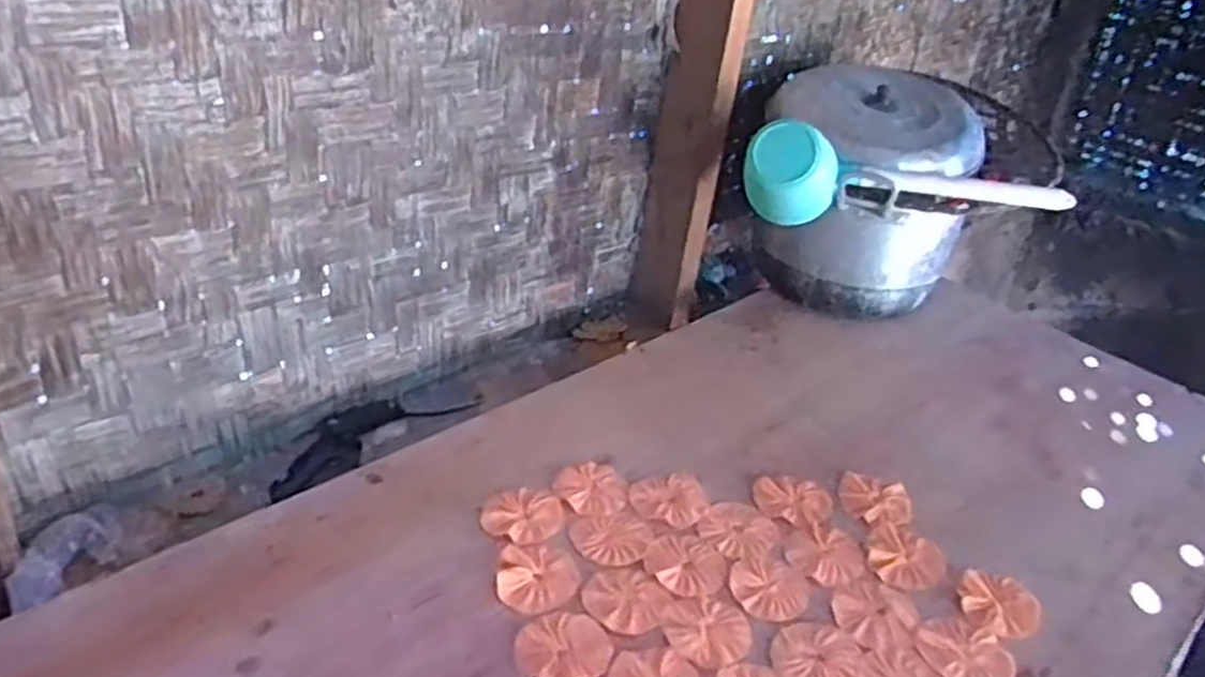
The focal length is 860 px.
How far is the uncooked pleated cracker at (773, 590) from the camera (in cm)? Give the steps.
Edge pixels: (729, 590), (810, 591)
Physical span ≈ 7.4 cm
Span in pixels = sqrt((810 - 729)^2 + (591 - 590)^2) = 81 px
Distance from the camera = focal length * physical span / span in pixels = 860 * 7.4 / 81 = 78.6 cm
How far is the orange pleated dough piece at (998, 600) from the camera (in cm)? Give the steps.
Edge pixels: (957, 605), (1040, 606)
Physical span ≈ 7.7 cm
Span in pixels = sqrt((1040 - 957)^2 + (606 - 605)^2) = 83 px
Distance from the camera = focal length * physical span / span in pixels = 860 * 7.7 / 83 = 79.8 cm
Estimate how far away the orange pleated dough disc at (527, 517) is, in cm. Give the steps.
Edge pixels: (479, 523), (566, 512)
Physical span ≈ 8.3 cm
Span in pixels = sqrt((566 - 479)^2 + (523 - 512)^2) = 88 px
Distance from the camera = focal length * physical span / span in pixels = 860 * 8.3 / 88 = 81.1 cm
